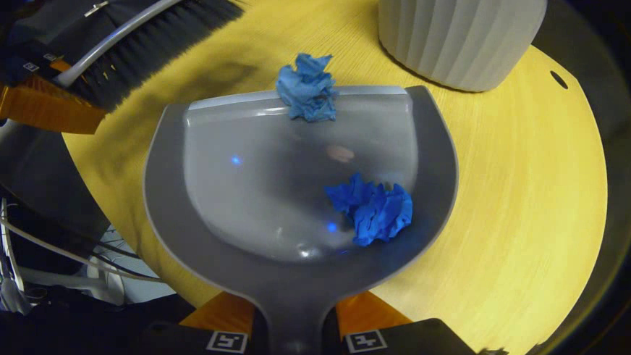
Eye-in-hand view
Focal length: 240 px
[request] Length of the straight line joining the surface at (230, 316) and the surface at (195, 122), in mm? A rough figure will do.
[reply] 166 mm
[request] Tell me the distance between the surface at (321, 294) and the surface at (346, 67). In mm, please. A rough figure will do.
[reply] 222 mm
[request] How far away does the surface at (458, 235) sit from the point where this was shot, in mm? A rough figure will do.
[reply] 151 mm
[request] In this picture, how far from the camera is the surface at (230, 316), in mm? A rough figure will do.
[reply] 83 mm
[request] Let me know the depth of the surface at (303, 130). In mm, please. A rough figure will do.
[reply] 167 mm
